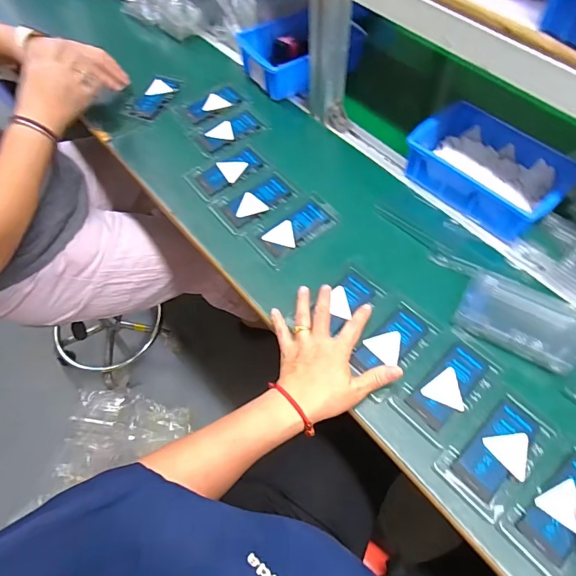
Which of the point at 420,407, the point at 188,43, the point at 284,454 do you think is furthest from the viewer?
the point at 188,43

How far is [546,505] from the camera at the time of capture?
392mm

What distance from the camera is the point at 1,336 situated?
57.51 inches

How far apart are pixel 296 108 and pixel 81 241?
0.449 metres

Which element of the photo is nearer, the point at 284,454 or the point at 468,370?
the point at 468,370

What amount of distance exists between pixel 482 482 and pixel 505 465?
2.9cm

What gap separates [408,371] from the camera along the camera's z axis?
461 mm

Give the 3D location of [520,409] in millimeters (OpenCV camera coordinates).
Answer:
(253, 132, 435)

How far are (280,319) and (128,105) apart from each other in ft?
1.656

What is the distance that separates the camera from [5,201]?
21.45 inches

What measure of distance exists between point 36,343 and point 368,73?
1.526m

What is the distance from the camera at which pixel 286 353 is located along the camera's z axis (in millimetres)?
465

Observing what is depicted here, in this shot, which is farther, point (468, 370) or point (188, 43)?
point (188, 43)

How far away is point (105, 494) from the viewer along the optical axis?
19.1cm

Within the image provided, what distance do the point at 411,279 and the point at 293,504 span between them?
333mm

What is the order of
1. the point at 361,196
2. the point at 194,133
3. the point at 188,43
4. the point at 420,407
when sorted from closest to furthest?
the point at 420,407 → the point at 361,196 → the point at 194,133 → the point at 188,43

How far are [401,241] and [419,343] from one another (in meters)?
0.150

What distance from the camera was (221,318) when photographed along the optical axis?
1.233 m

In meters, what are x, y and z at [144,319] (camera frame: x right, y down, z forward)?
(-0.473, 0.102, 1.316)

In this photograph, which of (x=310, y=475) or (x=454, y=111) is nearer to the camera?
(x=310, y=475)

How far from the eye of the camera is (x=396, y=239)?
551mm

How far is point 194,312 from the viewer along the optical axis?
1.224m

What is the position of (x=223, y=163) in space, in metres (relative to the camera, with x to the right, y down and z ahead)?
(-0.102, -0.197, 0.633)
